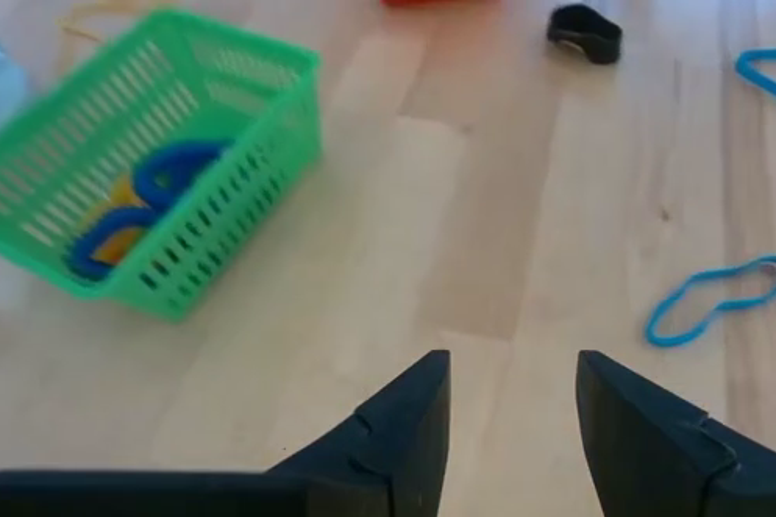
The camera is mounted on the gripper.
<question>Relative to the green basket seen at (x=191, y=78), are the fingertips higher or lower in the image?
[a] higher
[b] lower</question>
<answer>b</answer>
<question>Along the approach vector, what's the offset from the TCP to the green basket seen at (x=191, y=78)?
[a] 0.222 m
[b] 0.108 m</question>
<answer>a</answer>
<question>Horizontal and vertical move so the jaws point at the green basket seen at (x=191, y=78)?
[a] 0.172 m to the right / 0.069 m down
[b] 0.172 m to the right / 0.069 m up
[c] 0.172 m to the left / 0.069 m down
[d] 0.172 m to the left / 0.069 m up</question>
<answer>d</answer>
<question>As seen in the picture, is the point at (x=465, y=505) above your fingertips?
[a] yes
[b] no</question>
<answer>b</answer>
